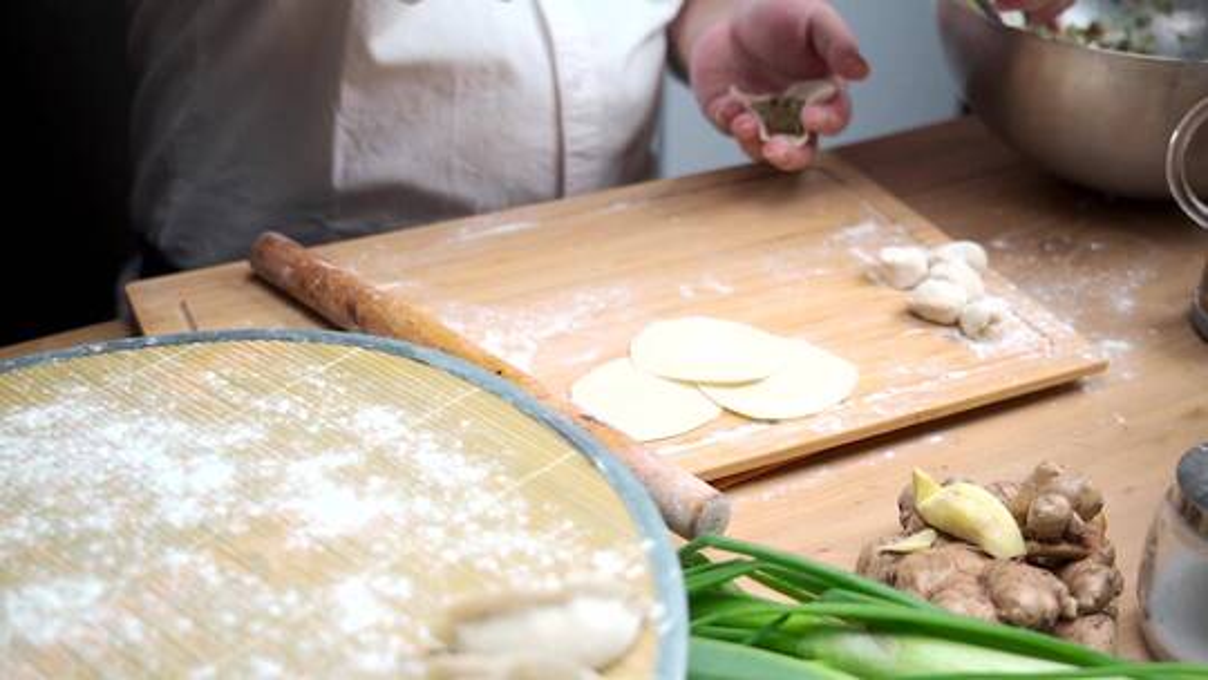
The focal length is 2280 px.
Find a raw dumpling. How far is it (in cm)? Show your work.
Pixel: (549, 625)
Endpoints: (446, 627), (640, 625)
Span in pixels = √((640 - 446)² + (627 - 625)²) = 194 px
Actual span ≈ 8.1 cm
Distance = focal length × actual span / span in pixels = 2280 × 8.1 / 194 = 95.2 cm
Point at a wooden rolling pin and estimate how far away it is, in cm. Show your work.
Pixel: (430, 332)
Endpoints: (256, 242), (725, 515)
Span in pixels = √((725 - 256)² + (515 - 242)²) = 543 px
Actual span ≈ 32.9 cm
Distance = focal length × actual span / span in pixels = 2280 × 32.9 / 543 = 138.1 cm
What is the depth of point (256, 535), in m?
1.006
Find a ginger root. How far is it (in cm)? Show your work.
Pixel: (1021, 580)
Endpoints: (869, 544), (1121, 575)
Span in pixels = √((1121 - 869)² + (575 - 544)²) = 254 px
Actual span ≈ 12.9 cm
Distance = focal length × actual span / span in pixels = 2280 × 12.9 / 254 = 115.8 cm
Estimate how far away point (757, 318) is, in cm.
146.0
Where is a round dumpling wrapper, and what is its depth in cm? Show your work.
Pixel: (790, 385)
Endpoints: (719, 403), (855, 370)
Span in pixels = √((855 - 719)² + (403 - 370)²) = 140 px
Actual span ≈ 8.4 cm
Distance = focal length × actual span / span in pixels = 2280 × 8.4 / 140 = 136.8 cm
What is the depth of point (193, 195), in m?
1.667
